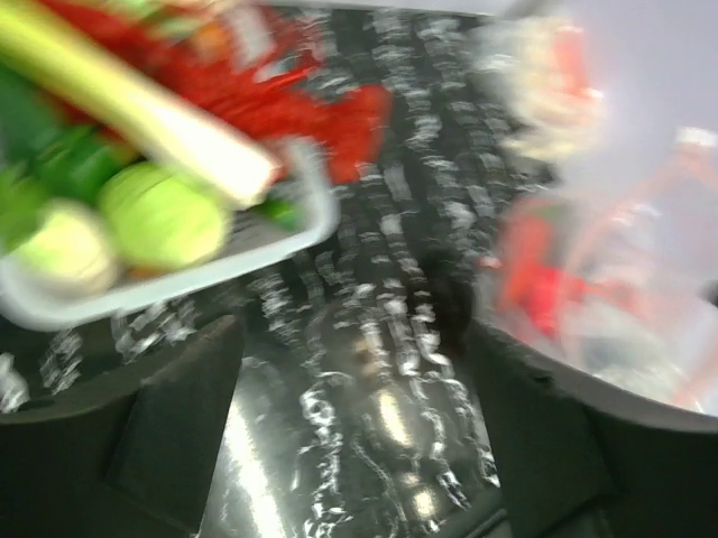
Query: To get closer to the leek at pixel column 40, row 45, which way should the gripper slide sideways in the camera's view, left or right?
Result: left
Query: Is the leek at pixel column 40, row 45 farther from the right or left edge of the photo?
Result: right
